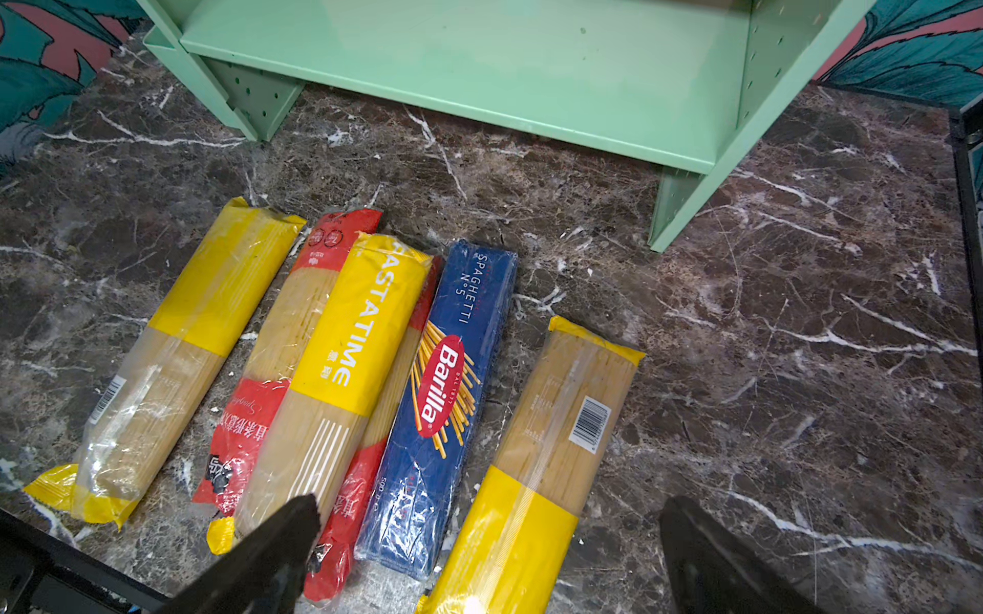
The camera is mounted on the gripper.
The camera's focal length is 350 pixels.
the blue Barilla pack at (401, 538) camera distance (cm): 26
Gripper-view vertical move to the blue Barilla pack at (401, 538): down
lateral correction for the yellow PASTATIME bag at (172, 363) (cm; use signs: + is left): 29
